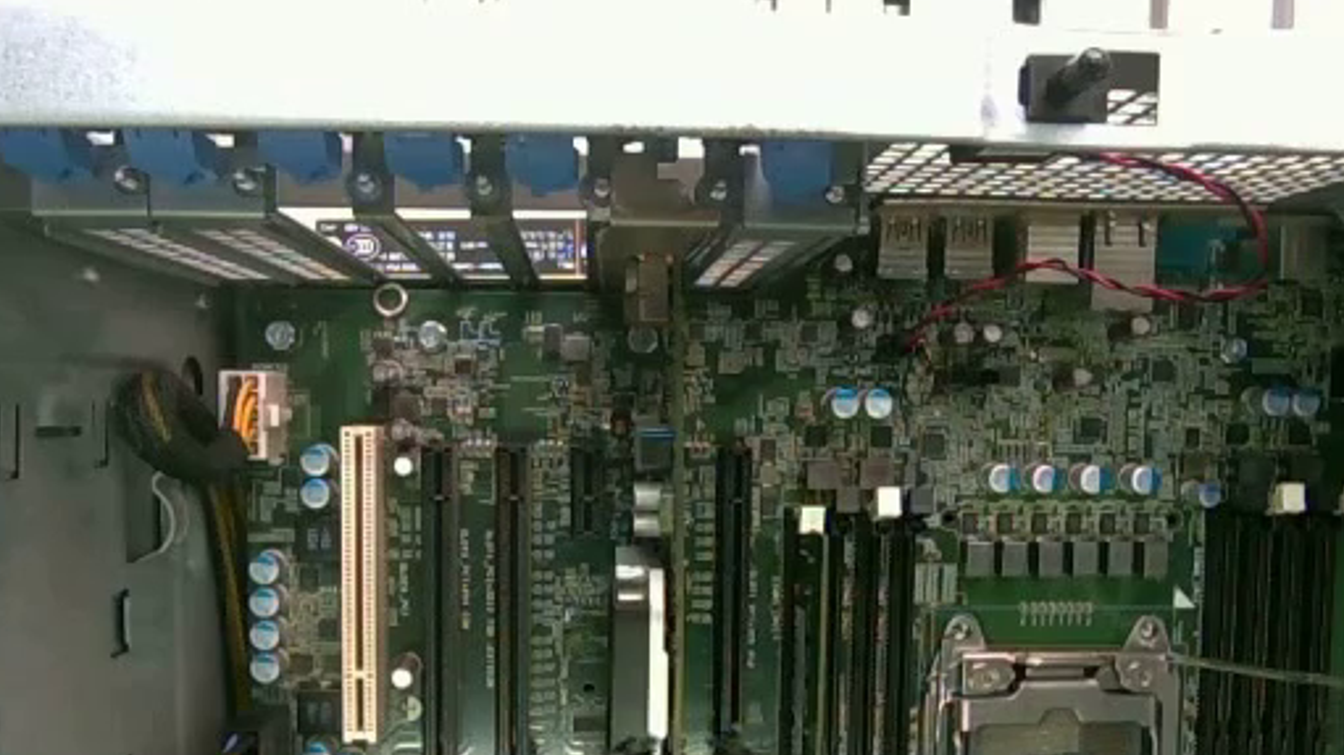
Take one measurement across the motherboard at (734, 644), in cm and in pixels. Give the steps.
Physical size ≈ 28.0 cm
Edge pixels: (250, 663), (1233, 625)
Size in pixels = sqrt((1233 - 250)^2 + (663 - 625)^2) = 984 px
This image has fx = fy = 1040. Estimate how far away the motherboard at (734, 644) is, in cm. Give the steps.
Depth = focal length * physical size / size in pixels = 1040 * 28.0 / 984 = 29.6 cm
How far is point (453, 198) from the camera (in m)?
0.179
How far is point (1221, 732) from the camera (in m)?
0.301
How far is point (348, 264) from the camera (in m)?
0.246
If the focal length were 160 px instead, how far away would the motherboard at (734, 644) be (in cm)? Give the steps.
Depth = focal length * physical size / size in pixels = 160 * 28.0 / 984 = 4.6 cm
